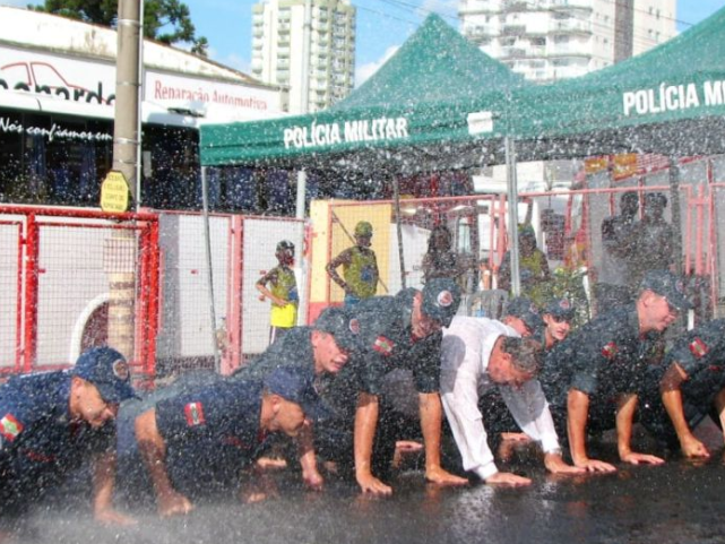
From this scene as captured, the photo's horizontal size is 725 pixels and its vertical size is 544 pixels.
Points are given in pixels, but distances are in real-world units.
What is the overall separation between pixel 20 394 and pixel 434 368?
8.06ft

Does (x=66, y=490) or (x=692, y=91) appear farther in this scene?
(x=692, y=91)

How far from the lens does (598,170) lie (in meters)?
17.5

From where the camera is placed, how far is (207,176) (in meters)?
12.8

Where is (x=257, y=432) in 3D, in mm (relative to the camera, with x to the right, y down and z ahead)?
(-552, 845, 5944)

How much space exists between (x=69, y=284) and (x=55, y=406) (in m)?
4.55

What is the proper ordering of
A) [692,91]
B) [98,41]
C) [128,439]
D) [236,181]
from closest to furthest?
1. [128,439]
2. [692,91]
3. [236,181]
4. [98,41]

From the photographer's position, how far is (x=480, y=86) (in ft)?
34.4

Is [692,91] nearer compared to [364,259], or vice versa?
[692,91]

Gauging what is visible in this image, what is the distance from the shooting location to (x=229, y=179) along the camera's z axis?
1406 centimetres

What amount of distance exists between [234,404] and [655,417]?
3.39 metres

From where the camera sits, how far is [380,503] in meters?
6.22

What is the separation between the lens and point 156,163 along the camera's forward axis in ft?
45.8

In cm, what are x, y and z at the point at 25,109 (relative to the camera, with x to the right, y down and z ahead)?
(-355, -172, 1197)

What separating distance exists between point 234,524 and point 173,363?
557cm

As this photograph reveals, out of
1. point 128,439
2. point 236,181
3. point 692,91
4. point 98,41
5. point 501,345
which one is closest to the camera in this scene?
point 128,439

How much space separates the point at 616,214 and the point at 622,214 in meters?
0.62

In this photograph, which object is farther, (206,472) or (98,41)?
(98,41)

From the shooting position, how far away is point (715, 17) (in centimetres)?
947

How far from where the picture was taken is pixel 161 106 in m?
14.4

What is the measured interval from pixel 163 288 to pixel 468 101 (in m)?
4.29

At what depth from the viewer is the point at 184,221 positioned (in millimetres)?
12342

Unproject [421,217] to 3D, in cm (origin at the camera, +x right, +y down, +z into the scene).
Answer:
(66, -61, 1257)
